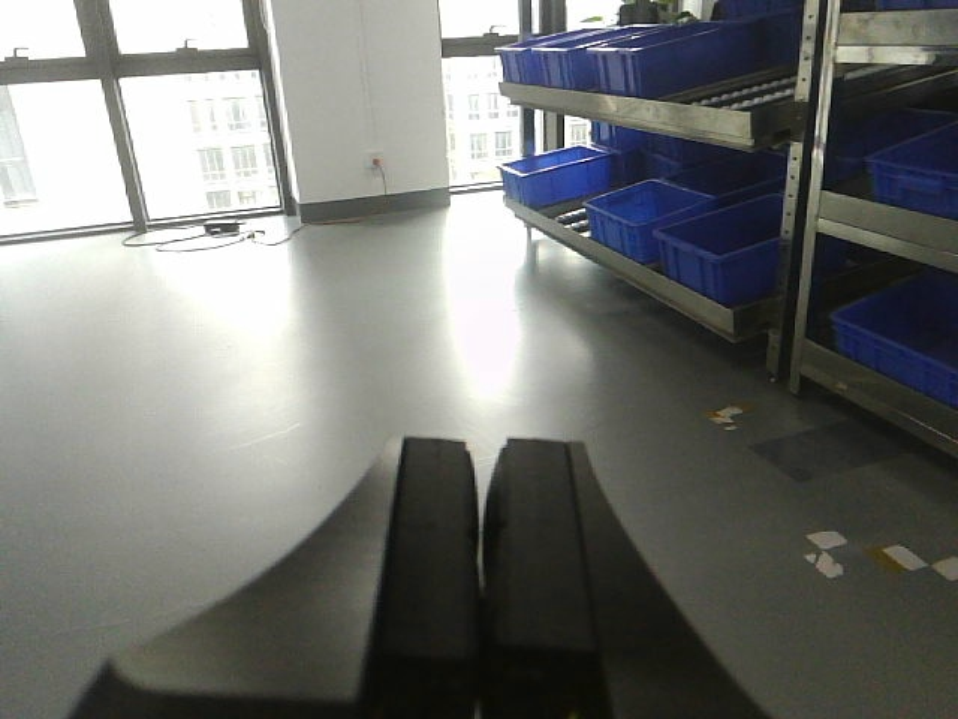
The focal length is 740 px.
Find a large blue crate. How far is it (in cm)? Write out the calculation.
Location: (580, 171)
Opposite edges: (505, 189), (615, 162)
Apparent span = √((615 - 505)² + (189 - 162)²) = 113 px
Physical span ≈ 46.2 cm
Distance = focal length × physical span / apparent span = 740 × 46.2 / 113 = 302.5 cm
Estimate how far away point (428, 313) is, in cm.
263.4
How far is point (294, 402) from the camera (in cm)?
209.1
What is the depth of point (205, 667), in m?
0.06
